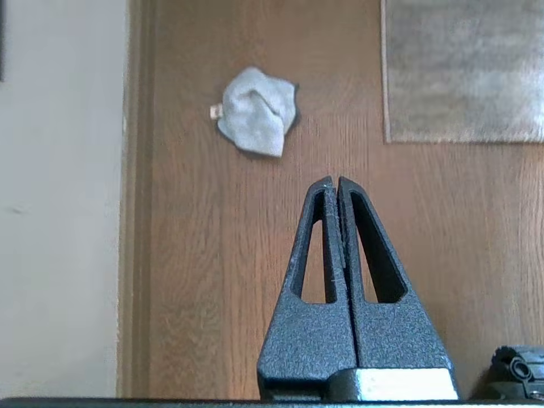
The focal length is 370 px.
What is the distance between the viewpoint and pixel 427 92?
609 millimetres

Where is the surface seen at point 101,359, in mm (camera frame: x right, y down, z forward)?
(-230, 211, 517)

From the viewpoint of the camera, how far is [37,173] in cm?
39.0

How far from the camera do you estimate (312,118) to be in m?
0.631

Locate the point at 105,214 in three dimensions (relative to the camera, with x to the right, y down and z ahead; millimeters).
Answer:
(-227, 15, 527)

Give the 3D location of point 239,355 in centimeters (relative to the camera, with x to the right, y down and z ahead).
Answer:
(-5.2, 24.9, 61.1)

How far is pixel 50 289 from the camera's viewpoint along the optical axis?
41.3 centimetres

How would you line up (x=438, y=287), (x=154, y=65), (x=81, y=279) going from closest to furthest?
1. (x=81, y=279)
2. (x=438, y=287)
3. (x=154, y=65)

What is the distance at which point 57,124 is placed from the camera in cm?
42.1

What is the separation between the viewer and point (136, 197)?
0.591 m

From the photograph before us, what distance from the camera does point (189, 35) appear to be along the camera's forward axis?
654mm

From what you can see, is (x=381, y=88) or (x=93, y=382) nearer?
(x=93, y=382)

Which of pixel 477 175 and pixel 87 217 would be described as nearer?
pixel 87 217

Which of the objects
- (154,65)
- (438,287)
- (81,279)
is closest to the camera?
(81,279)

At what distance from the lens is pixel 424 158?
2.007ft

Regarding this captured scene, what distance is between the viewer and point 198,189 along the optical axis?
24.99 inches

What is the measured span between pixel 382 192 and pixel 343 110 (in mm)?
156

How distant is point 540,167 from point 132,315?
705 millimetres

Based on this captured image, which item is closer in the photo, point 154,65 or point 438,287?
point 438,287

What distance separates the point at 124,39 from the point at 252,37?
0.670 ft

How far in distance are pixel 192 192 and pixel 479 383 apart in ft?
1.878

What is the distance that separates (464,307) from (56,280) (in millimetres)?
587

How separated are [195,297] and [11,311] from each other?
29.3 centimetres
